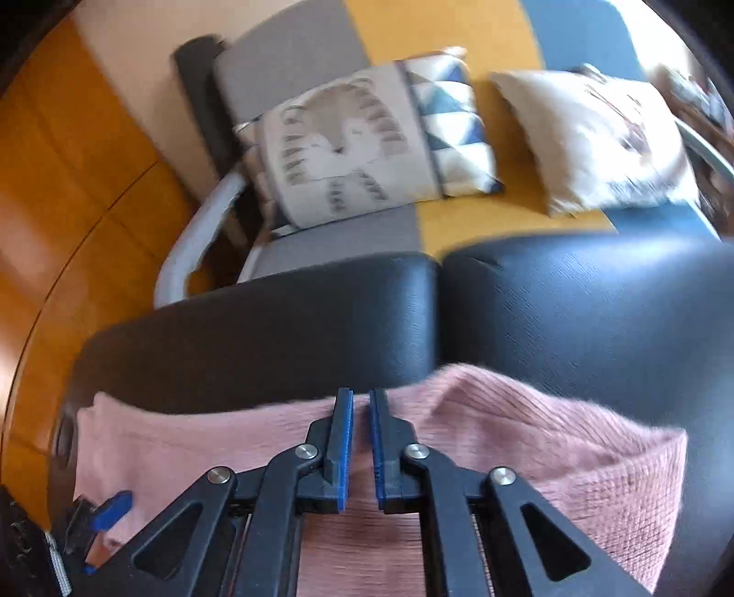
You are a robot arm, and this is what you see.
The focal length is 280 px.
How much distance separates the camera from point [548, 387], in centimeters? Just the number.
11.5
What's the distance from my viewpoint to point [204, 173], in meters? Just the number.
0.929
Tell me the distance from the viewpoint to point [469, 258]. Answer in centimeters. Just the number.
17.6
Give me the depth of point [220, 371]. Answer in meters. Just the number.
0.204
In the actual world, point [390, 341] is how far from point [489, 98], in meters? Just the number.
0.579
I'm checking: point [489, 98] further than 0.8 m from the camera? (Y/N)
N
